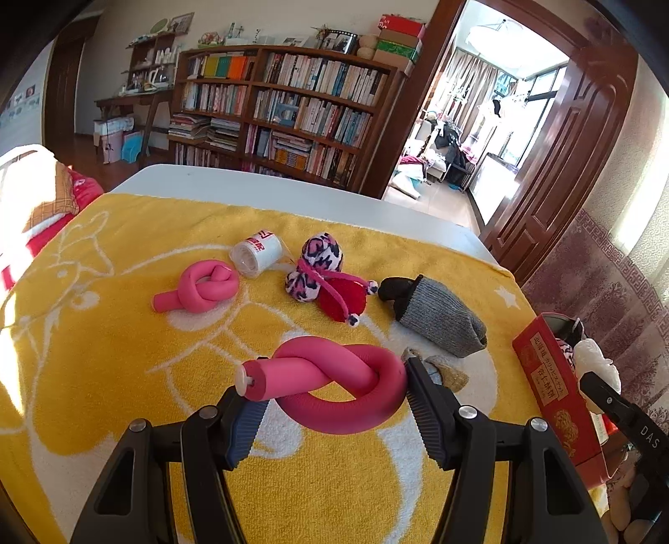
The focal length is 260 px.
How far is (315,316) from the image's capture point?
0.766ft

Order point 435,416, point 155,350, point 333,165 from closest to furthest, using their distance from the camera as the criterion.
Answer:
point 435,416 < point 155,350 < point 333,165

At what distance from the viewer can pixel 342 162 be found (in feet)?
4.333

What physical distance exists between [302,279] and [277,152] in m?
1.494

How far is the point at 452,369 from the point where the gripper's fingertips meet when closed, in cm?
9.7

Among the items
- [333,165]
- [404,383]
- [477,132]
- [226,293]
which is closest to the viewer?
[404,383]

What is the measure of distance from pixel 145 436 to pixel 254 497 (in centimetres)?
9.6

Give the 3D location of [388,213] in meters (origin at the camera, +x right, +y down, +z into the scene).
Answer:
(0.096, -0.156, 0.471)

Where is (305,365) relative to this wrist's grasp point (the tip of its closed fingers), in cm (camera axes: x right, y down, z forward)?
(-1.2, -0.9, -3.9)

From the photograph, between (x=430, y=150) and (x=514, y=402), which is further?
(x=430, y=150)

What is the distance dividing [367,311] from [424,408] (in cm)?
17.8

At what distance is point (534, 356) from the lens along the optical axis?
9.71 inches

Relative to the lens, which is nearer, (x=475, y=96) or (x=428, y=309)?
(x=428, y=309)

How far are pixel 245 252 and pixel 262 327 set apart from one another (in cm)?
7.2

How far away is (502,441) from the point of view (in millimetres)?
59

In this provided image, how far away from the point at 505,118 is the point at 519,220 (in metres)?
1.913

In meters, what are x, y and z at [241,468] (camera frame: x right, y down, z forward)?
(-0.060, 0.106, 0.124)

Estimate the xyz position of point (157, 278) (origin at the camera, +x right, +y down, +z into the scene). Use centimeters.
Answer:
(-17.5, -1.6, 20.5)

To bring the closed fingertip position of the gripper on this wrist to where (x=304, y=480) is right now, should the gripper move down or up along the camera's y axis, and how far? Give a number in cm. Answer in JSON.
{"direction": "down", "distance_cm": 8.1}

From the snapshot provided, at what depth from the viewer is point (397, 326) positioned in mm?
254

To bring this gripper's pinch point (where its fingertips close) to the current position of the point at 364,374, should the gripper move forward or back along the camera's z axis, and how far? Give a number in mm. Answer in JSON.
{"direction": "back", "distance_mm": 32}

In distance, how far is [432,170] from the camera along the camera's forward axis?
3.558 meters

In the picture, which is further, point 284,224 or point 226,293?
point 284,224

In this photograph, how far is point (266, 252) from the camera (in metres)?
0.232

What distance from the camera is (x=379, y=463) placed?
14.9 cm

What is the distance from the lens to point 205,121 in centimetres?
134.1

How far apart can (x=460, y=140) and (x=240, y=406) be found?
4902mm
